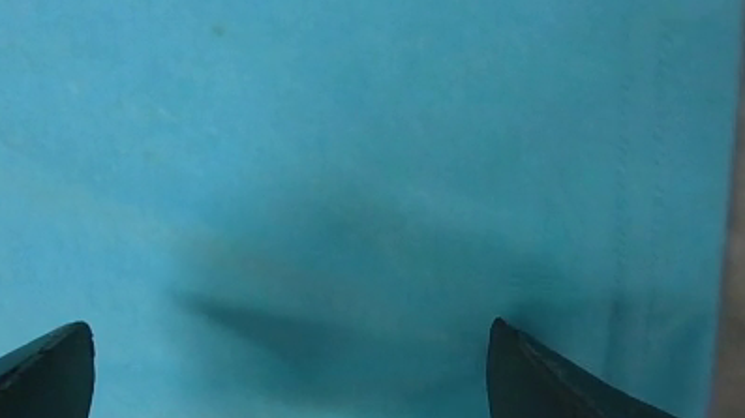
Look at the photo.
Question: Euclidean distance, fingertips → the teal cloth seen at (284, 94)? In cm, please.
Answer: Something like 5.0 centimeters.

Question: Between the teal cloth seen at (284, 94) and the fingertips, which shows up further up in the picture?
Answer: In the picture, the teal cloth seen at (284, 94) appears further up.

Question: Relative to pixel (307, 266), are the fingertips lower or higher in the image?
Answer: In the image, the fingertips appear lower than pixel (307, 266).

